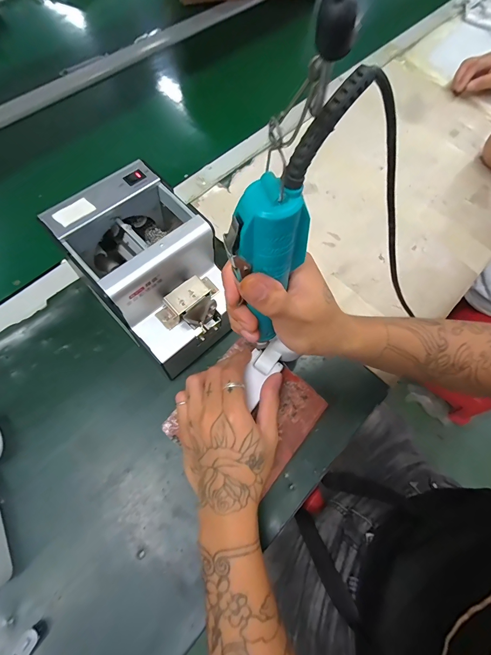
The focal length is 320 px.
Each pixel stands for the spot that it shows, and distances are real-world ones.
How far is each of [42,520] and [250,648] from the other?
250mm

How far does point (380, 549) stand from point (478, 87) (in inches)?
33.77

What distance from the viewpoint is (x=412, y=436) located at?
3.769 ft

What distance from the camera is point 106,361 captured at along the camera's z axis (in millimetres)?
415

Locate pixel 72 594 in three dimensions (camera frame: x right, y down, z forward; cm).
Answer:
(-17.5, 27.0, 32.4)

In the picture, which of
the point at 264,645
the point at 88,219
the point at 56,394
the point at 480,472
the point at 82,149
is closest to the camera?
the point at 264,645

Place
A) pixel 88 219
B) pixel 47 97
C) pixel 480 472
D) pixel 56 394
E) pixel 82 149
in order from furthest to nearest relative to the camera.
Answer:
pixel 480 472
pixel 82 149
pixel 47 97
pixel 56 394
pixel 88 219

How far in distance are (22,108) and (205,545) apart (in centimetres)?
75.8

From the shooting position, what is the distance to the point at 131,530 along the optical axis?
0.342m

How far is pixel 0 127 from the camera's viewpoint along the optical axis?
56.3 cm

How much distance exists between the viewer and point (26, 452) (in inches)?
14.51

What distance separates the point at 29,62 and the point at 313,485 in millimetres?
1153

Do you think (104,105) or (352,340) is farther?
(104,105)

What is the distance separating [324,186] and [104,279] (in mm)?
421

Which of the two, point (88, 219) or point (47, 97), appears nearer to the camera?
point (88, 219)

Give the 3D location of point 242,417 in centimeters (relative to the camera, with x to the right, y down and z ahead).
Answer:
(-0.3, 8.1, 28.8)

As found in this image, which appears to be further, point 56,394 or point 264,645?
point 56,394

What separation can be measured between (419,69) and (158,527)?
0.978m

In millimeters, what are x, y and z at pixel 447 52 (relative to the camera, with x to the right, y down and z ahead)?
(457, -625, 726)

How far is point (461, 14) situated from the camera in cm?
78.1

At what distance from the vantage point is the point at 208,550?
0.927 feet

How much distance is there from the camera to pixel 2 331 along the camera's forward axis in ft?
1.327

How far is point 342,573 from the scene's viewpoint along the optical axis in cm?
44.1
